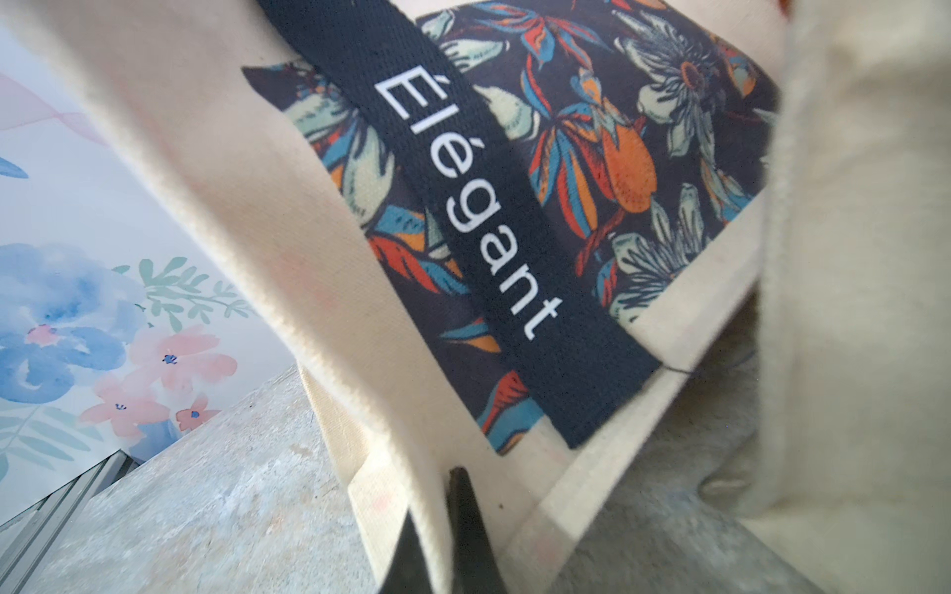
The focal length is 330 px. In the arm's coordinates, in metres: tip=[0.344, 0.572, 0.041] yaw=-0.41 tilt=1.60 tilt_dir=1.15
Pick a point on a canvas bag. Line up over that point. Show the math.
Canvas bag: pixel (150, 63)
Where the gripper would land: (459, 486)
Offset right in the picture ≈ -0.023 m
Offset up in the picture ≈ 0.021 m
Picture right, in the arm's axes = (cos(yaw), sin(yaw)) = (cos(-0.41), sin(-0.41)) = (0.917, -0.399)
Picture up, in the arm's axes = (-sin(yaw), cos(yaw)) = (0.399, 0.917)
Move = offset right × picture right + offset up × picture up = -0.023 × (0.917, -0.399) + 0.021 × (0.399, 0.917) = (-0.013, 0.028) m
Target = tip + move = (0.344, 0.572) + (-0.013, 0.028) = (0.331, 0.600) m
Length of the move = √((-0.013)² + 0.028²) = 0.031 m
Lined up before moving (within 0.02 m)? 0.031 ≥ 0.02, so no
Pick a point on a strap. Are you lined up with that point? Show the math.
Strap: pixel (582, 366)
Where the gripper would land: (459, 486)
Offset right in the picture ≈ 0.045 m
Offset up in the picture ≈ 0.023 m
Picture right, in the arm's axes = (cos(yaw), sin(yaw)) = (cos(-0.41), sin(-0.41)) = (0.917, -0.399)
Picture up, in the arm's axes = (-sin(yaw), cos(yaw)) = (0.399, 0.917)
Move = offset right × picture right + offset up × picture up = 0.045 × (0.917, -0.399) + 0.023 × (0.399, 0.917) = (0.050, 0.003) m
Target = tip + move = (0.344, 0.572) + (0.050, 0.003) = (0.394, 0.575) m
Length of the move = √(0.050² + 0.003²) = 0.050 m
Lined up (within 0.02 m)? 0.050 ≥ 0.02, so no
